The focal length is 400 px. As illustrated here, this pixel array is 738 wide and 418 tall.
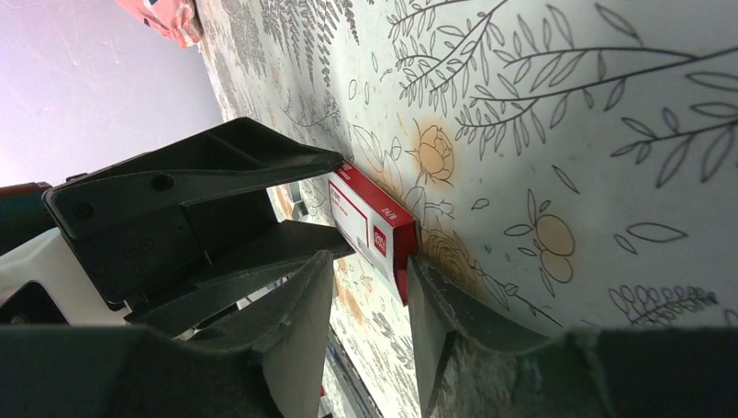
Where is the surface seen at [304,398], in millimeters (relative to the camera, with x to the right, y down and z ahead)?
(-14, 42, 88)

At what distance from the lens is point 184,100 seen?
80.9 cm

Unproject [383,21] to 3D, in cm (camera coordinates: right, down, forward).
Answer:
(0.4, -5.6, 11.7)

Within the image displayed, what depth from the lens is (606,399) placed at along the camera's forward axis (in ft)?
0.097

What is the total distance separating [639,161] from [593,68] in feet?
0.055

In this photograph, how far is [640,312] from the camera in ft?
0.235

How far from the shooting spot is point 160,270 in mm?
205

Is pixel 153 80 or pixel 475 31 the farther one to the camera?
pixel 153 80

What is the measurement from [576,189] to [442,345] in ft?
0.128

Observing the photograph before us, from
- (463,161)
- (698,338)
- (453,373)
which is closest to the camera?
(698,338)

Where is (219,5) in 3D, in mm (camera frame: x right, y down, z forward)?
(-139, -190, 367)

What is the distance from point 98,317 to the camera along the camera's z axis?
19.5cm

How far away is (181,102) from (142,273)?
0.709m

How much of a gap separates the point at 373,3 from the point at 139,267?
16.8cm

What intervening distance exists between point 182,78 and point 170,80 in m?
0.022

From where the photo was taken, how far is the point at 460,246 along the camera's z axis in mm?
123

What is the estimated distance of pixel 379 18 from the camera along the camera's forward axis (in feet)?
0.391

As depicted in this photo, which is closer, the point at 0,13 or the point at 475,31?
the point at 475,31

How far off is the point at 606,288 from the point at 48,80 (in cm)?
90.3

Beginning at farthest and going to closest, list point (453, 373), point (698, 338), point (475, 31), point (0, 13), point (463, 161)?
point (0, 13)
point (463, 161)
point (475, 31)
point (453, 373)
point (698, 338)

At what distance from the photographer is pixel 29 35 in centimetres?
66.1

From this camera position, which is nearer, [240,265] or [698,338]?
[698,338]

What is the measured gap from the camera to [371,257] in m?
0.171
